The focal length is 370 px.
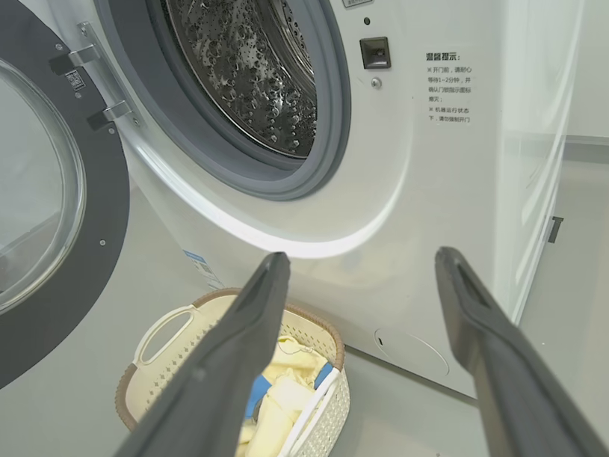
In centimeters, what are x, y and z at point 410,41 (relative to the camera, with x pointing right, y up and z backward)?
(6.6, 11.7, -21.9)

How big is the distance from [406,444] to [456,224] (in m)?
0.343

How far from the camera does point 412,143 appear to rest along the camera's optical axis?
26.6 centimetres

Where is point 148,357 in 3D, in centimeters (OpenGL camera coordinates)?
(-28.6, -23.7, -74.7)

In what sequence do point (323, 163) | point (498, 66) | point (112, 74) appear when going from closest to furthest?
point (498, 66) < point (323, 163) < point (112, 74)

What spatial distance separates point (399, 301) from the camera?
16.22 inches

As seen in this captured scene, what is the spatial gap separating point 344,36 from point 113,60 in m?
0.341

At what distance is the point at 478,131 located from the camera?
228 mm

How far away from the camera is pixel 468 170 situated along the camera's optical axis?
0.821 feet

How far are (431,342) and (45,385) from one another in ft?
2.410

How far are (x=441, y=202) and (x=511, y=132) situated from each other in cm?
7.5

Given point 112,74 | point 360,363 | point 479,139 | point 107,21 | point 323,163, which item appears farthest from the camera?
point 360,363

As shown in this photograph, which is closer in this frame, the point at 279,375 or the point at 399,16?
the point at 399,16

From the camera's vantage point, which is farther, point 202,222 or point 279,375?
point 202,222

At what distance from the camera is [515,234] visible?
329 mm

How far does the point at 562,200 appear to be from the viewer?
703mm

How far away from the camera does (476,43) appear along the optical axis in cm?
19.5

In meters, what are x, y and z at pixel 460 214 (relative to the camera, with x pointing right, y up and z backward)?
(0.123, 0.011, -0.280)

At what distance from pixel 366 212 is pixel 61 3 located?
1.427ft

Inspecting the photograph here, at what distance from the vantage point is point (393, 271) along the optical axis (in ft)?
1.254

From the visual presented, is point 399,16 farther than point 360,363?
No

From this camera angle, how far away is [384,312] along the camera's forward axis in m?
0.447

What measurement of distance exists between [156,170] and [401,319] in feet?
1.339
